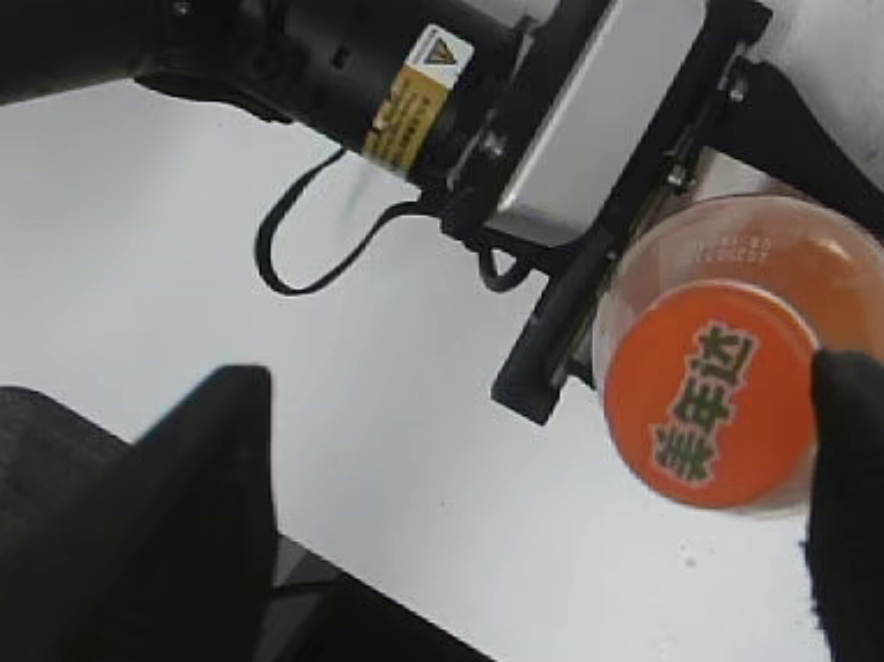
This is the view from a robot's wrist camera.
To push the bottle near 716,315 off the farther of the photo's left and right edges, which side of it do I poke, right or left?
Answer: right
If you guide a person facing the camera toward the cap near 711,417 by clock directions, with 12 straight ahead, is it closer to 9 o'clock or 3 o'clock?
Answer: 9 o'clock
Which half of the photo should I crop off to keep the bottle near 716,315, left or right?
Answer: left
